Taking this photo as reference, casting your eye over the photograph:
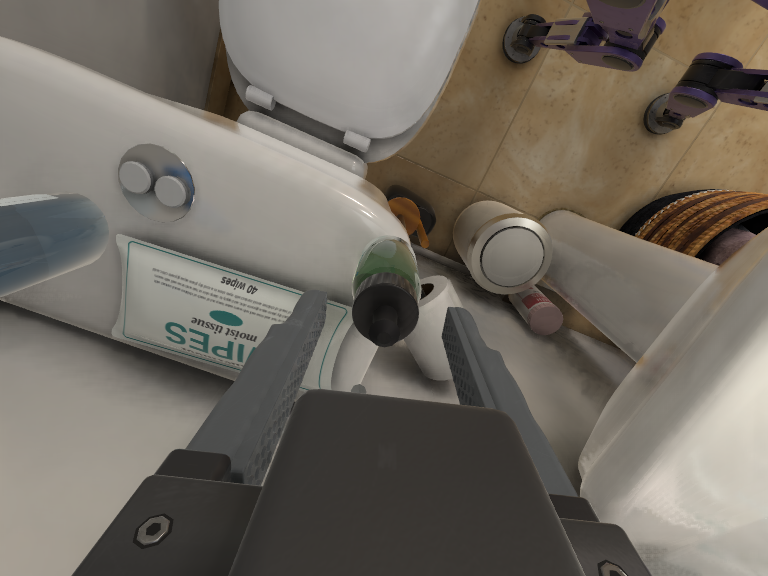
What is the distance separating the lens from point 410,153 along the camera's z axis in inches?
36.76

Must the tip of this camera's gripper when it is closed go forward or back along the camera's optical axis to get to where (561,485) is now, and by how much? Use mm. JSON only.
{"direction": "back", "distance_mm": 91}

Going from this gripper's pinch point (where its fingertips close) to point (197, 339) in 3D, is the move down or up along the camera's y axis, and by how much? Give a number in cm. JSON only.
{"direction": "down", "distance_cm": 2.4}

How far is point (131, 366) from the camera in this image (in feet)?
0.922

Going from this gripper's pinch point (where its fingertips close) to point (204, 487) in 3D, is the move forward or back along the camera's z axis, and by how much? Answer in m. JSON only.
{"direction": "back", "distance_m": 0.112}

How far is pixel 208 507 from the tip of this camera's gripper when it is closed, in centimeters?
12.0

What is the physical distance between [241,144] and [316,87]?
0.352m

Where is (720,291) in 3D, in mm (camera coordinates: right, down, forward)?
(272, 3, 279)

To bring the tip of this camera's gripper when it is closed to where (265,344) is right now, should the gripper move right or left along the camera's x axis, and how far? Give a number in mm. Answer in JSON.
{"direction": "left", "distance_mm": 40}

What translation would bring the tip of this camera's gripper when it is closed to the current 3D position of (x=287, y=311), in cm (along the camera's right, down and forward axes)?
(-6.9, 0.4, 7.7)

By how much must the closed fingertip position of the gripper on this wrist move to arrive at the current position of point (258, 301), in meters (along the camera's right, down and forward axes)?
(-0.089, -0.003, 0.074)

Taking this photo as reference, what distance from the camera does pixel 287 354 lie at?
0.112 m

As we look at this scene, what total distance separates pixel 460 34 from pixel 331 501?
610 millimetres

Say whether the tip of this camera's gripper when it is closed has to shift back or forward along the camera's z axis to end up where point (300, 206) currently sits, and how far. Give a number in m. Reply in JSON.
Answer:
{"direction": "forward", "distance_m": 0.071}

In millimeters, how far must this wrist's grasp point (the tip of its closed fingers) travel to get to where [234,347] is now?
137

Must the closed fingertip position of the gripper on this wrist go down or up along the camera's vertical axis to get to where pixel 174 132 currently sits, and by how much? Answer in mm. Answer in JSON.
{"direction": "up", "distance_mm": 114}

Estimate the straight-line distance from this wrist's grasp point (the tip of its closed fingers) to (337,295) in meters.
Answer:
0.102

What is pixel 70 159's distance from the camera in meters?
0.232

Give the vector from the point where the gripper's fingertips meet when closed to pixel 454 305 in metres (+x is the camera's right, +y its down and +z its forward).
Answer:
(0.077, 0.007, 0.214)

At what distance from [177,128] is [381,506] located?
0.265 meters
